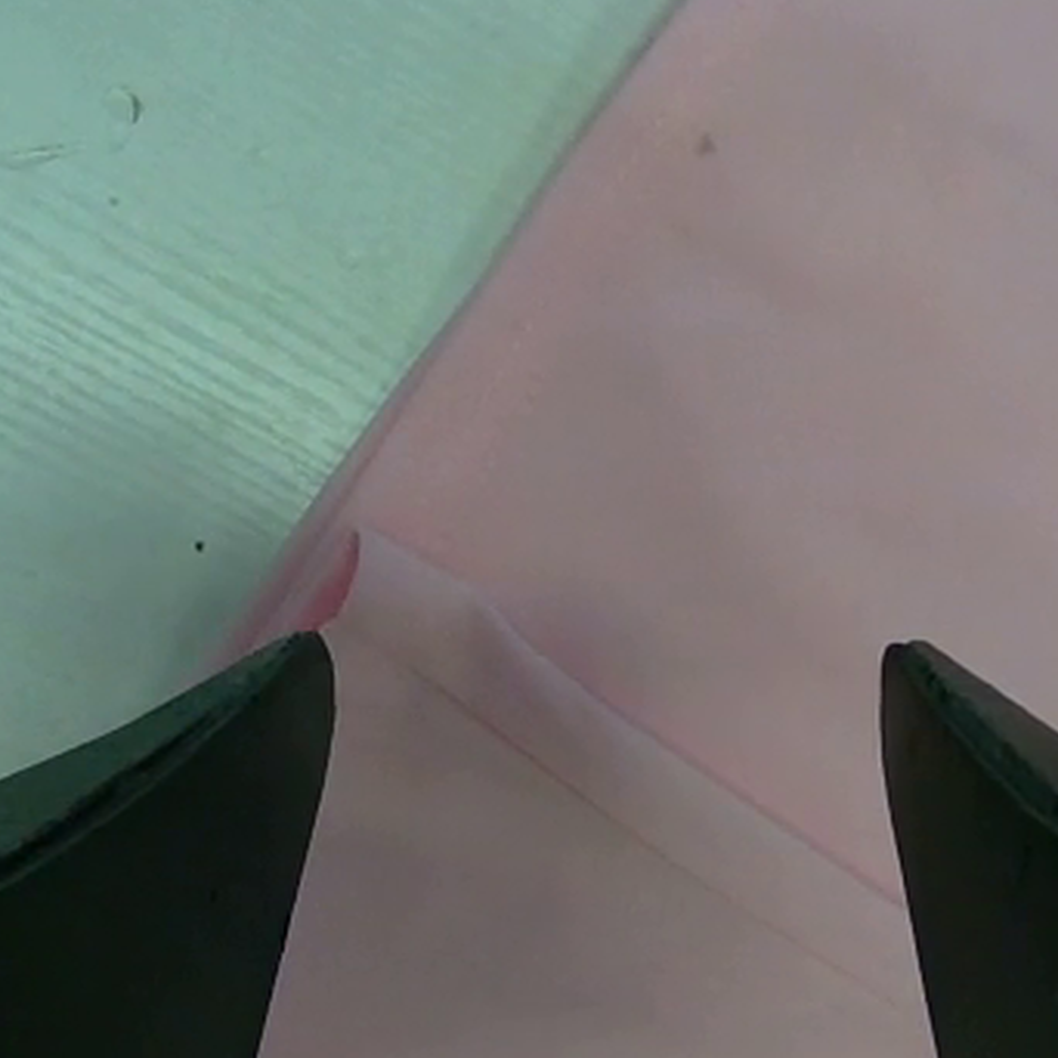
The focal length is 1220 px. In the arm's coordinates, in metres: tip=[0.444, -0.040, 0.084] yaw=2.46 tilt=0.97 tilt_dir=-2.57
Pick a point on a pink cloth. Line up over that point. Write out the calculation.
Pink cloth: at (1016, 292)
Where the gripper would land: (465, 626)
Offset right in the picture: about 0.117 m
Offset up in the picture: about 0.069 m
Picture right, in the arm's axes = (cos(yaw), sin(yaw)) = (cos(2.46), sin(2.46)) = (-0.777, 0.630)
Picture up, in the arm's axes = (-sin(yaw), cos(yaw)) = (-0.630, -0.777)
Move = offset right * picture right + offset up * picture up = 0.117 * (-0.777, 0.630) + 0.069 * (-0.630, -0.777) = (-0.134, 0.020) m
Target = tip + move = (0.444, -0.040) + (-0.134, 0.020) = (0.310, -0.020) m
Length of the move = sqrt((-0.134)^2 + 0.020^2) = 0.135 m
Lined up to begin with (within 0.02 m)? 0.135 >= 0.02, so no
